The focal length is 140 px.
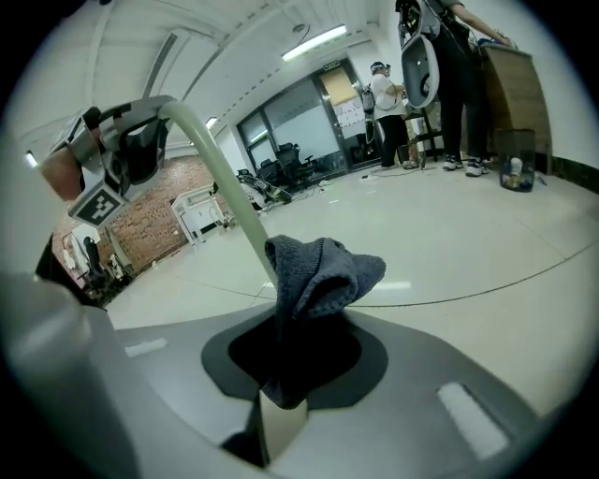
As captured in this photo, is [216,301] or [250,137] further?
[250,137]

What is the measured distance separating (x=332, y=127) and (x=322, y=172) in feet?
3.54

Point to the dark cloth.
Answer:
(317, 277)

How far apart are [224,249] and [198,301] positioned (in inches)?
23.77

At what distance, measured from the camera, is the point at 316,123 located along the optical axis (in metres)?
2.78

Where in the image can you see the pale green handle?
(220, 178)

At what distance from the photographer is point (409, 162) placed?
3.934 ft

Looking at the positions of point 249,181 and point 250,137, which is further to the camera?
point 250,137

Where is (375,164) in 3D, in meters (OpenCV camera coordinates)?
(1.646, -1.544, 2.695)

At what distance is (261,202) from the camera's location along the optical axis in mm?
1833

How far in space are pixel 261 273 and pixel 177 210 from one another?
94.36 inches

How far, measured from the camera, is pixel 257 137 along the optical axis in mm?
3468

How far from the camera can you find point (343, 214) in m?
0.70

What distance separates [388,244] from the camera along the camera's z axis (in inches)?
13.75

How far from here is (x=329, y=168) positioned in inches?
126.14

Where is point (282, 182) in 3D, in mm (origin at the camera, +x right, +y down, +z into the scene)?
(-444, -1277, 3346)

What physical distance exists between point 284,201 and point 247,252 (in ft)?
4.49

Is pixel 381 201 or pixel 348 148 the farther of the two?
pixel 348 148

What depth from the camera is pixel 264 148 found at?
3571 mm
